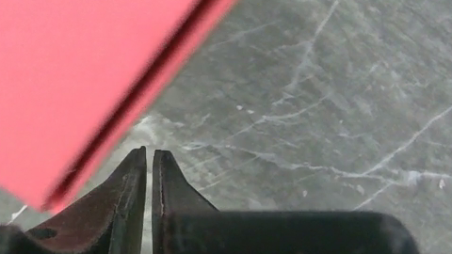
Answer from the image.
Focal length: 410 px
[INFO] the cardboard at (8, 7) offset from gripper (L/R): left 3.1 cm
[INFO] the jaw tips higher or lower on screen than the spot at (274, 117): lower
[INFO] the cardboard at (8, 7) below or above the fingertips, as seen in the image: above
